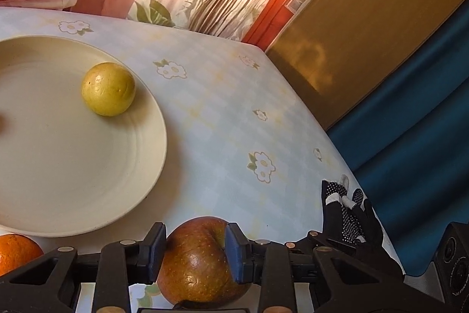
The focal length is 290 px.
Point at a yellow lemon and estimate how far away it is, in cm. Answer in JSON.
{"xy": [107, 86], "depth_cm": 21.7}
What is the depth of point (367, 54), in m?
0.631
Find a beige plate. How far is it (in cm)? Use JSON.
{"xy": [46, 167], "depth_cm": 19.1}
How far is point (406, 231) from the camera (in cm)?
53.9
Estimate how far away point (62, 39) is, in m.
0.240
